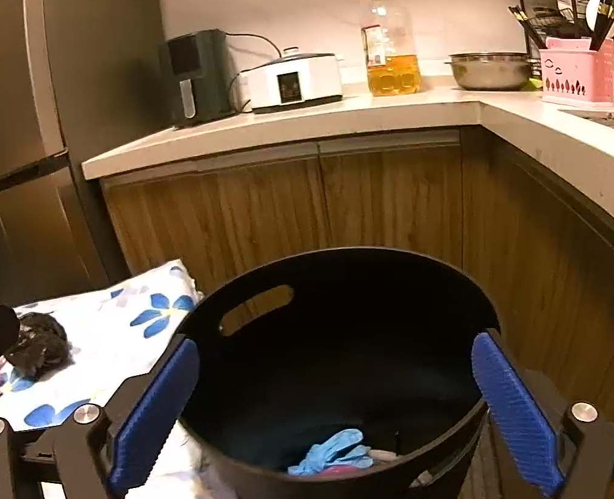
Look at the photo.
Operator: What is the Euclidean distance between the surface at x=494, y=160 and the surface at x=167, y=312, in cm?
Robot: The estimated distance from the surface at x=167, y=312 to the surface at x=494, y=160 is 63.0 centimeters.
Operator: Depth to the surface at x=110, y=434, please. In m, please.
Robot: The camera is separated from the surface at x=110, y=434 by 0.066 meters.
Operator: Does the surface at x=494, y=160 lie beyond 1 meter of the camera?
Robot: no
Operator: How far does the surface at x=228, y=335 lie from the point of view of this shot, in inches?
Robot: The surface at x=228, y=335 has a depth from the camera of 12.7 inches.
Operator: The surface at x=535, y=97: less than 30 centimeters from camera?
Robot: no
